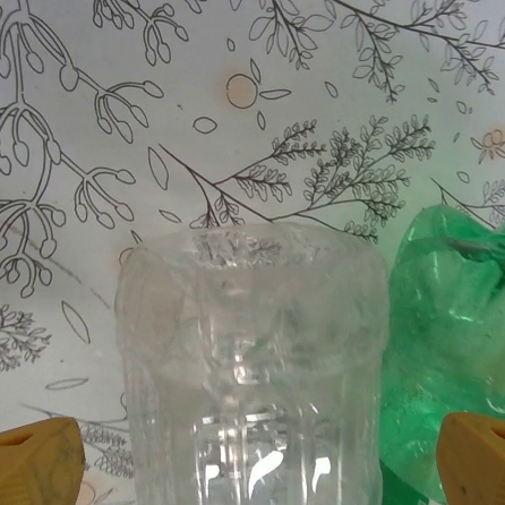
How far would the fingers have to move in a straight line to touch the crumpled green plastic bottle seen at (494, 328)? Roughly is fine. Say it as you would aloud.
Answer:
Six centimetres.
